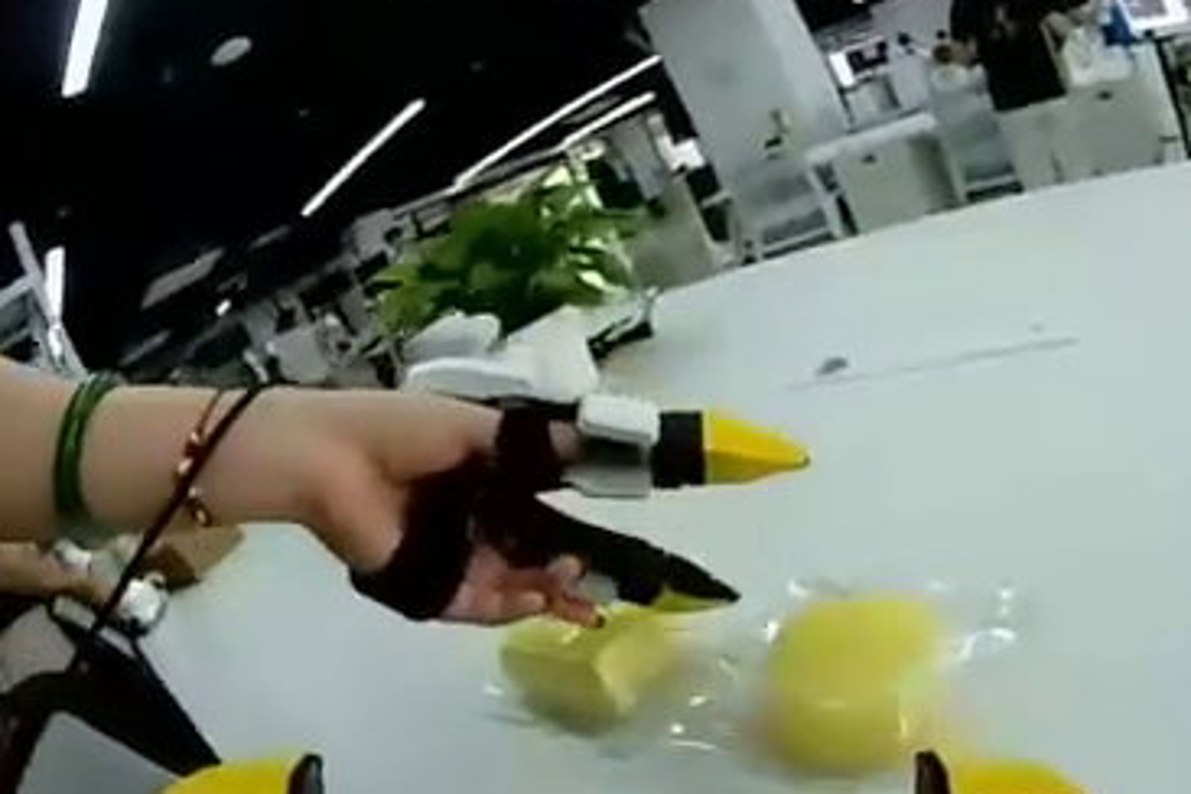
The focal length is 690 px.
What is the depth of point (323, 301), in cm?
562.2
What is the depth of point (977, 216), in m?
0.92
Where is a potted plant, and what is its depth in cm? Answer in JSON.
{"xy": [515, 258], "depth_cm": 89.5}
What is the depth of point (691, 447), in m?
0.28
